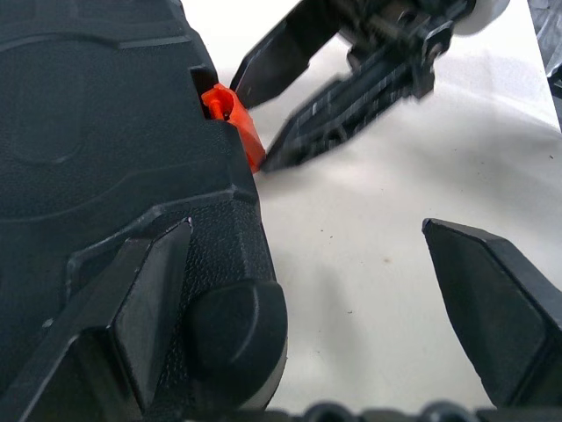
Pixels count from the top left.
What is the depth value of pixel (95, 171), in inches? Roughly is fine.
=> 4 in
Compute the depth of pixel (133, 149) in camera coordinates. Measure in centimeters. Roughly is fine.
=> 12 cm
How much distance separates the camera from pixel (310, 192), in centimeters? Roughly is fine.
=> 19 cm
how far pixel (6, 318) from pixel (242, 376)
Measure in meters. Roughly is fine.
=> 0.06 m
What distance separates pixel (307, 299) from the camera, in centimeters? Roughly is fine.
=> 15 cm
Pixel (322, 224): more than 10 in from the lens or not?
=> No
